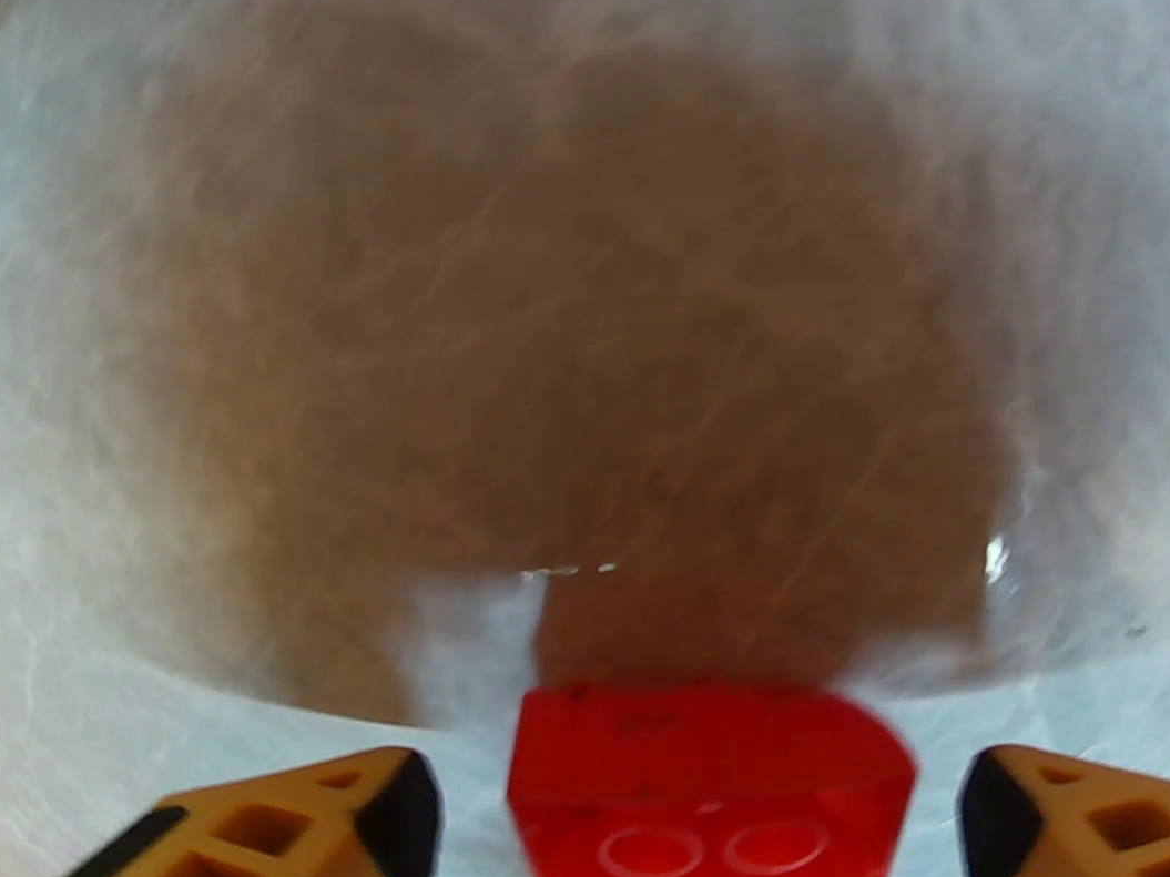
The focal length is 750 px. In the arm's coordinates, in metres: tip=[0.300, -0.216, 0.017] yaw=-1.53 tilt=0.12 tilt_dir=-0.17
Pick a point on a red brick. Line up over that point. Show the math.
Red brick: pixel (706, 783)
Spot straight below the gripper: (642, 754)
Offset right in the image ≈ 0.007 m
Offset up in the image ≈ 0.008 m, ignoring height (the point only appears below the landing spot because of the viewpoint)
Image right, in the arm's axes = (cos(yaw), sin(yaw)) = (cos(-1.53), sin(-1.53)) = (0.041, -0.999)
Image up, in the arm's axes = (-sin(yaw), cos(yaw)) = (0.999, 0.041)
Move = offset right · image right + offset up · image up = 0.007 · (0.041, -0.999) + 0.008 · (0.999, 0.041) = (0.008, -0.007) m
New position = tip + move = (0.300, -0.216) + (0.008, -0.007) = (0.308, -0.223) m
Distance to move = √(0.008² + (-0.007)²) = 0.011 m
Lined up to begin with (within 0.02 m)? 0.011 < 0.02, so yes
